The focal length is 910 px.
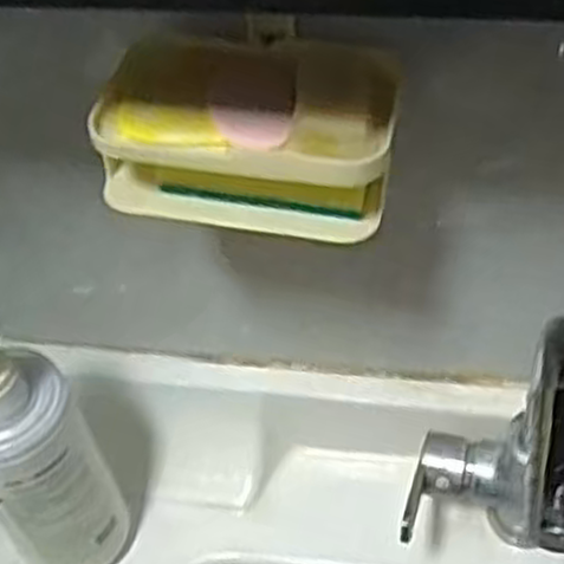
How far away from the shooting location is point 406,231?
53.7 centimetres

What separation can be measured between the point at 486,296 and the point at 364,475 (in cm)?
17.0

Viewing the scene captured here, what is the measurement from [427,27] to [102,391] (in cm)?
38.1

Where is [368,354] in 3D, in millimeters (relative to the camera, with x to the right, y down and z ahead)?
(62, 51, 642)

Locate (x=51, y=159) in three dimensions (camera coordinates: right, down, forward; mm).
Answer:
(-140, -75, 559)

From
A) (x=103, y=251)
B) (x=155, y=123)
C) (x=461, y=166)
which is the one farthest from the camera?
(x=103, y=251)

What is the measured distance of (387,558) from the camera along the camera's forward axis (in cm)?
64.2

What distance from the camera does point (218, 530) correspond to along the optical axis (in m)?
0.67

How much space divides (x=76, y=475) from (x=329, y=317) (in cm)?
19.5

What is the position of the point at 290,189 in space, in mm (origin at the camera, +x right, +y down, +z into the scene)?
(4, -42, 416)

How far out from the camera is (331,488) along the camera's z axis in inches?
25.95

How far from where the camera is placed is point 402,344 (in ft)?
2.06

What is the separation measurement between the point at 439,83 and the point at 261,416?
12.06 inches

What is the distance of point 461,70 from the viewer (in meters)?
0.46

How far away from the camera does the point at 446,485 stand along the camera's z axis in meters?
0.59

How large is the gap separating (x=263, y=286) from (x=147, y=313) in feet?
0.32

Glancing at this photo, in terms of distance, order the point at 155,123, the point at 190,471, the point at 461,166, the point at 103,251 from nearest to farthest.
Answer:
the point at 155,123
the point at 461,166
the point at 103,251
the point at 190,471

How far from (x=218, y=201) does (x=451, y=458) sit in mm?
266

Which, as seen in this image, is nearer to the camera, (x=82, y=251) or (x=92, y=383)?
(x=82, y=251)

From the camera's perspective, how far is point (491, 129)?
47.5 cm

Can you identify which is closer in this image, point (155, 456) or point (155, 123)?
point (155, 123)

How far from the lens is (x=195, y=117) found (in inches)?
16.25
